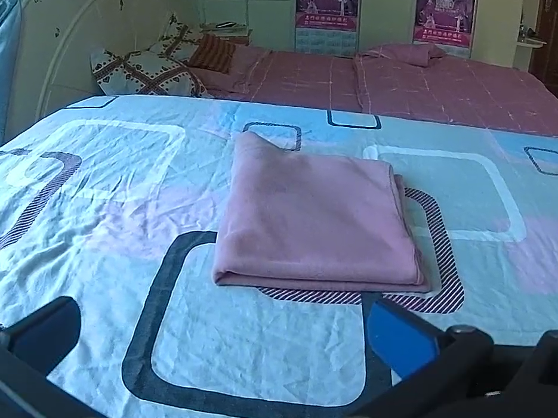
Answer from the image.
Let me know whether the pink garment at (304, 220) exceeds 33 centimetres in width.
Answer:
No
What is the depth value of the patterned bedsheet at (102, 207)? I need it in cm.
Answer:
60.4 centimetres
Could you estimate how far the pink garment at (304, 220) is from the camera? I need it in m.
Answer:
0.526 metres
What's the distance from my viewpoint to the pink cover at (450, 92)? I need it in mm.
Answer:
1634 millimetres
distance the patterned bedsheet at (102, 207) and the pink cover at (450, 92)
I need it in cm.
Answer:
156.8 centimetres
